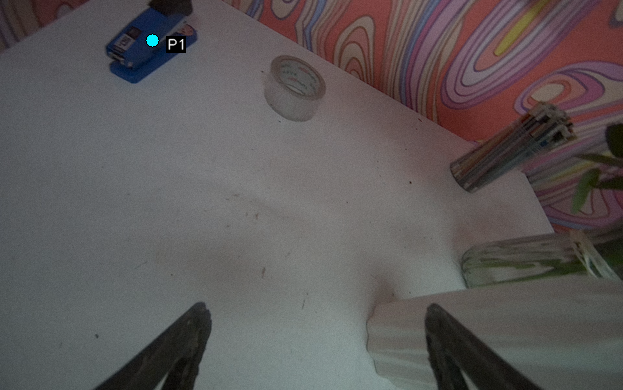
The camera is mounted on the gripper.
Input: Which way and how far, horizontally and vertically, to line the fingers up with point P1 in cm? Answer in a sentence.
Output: Translate 20.7 centimetres to the left and 12.4 centimetres up.
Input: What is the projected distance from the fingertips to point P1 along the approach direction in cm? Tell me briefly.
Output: 27.0 centimetres or so.
